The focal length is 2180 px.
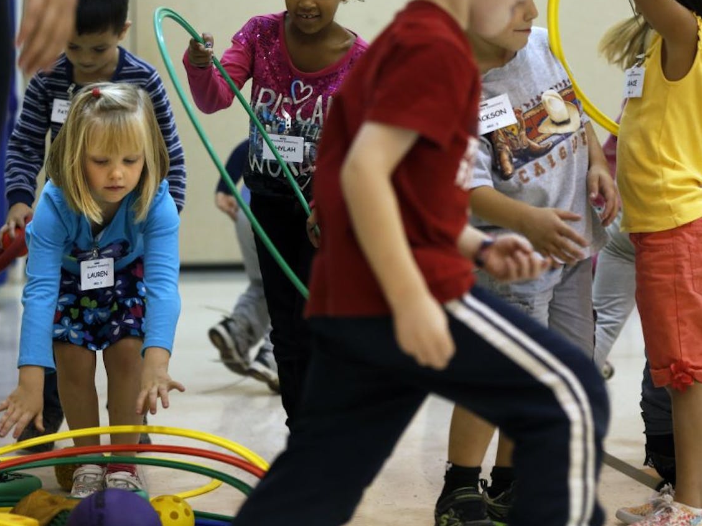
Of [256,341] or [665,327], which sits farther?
[256,341]

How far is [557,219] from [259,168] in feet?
4.26

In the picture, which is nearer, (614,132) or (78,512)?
(78,512)

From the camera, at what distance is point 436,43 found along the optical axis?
2.82 meters

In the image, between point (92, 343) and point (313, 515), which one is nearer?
point (313, 515)

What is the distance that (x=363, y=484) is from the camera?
3148mm

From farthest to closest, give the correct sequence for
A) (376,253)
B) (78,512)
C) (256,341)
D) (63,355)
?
(256,341), (63,355), (78,512), (376,253)

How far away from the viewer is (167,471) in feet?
19.8

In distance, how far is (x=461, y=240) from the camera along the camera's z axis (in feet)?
10.9

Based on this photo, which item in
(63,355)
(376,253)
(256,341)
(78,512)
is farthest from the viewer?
(256,341)

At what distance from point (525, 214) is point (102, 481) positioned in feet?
4.52

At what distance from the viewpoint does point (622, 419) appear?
7.17 m

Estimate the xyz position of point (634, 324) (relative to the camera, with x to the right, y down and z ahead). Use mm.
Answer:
(1486, 325, 11438)

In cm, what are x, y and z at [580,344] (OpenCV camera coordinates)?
(55, 19, 519)

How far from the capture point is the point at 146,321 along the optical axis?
512 centimetres

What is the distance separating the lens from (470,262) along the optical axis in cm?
318

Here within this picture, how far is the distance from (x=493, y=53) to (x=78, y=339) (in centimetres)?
130

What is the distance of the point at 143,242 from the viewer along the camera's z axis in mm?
5472

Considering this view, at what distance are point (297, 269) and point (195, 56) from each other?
0.62m

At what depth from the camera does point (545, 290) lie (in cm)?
497

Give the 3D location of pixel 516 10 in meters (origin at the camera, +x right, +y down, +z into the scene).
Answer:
(0.29, -0.44, 3.83)

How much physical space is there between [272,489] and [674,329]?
2035 mm

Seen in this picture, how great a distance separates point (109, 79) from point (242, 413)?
1573 millimetres
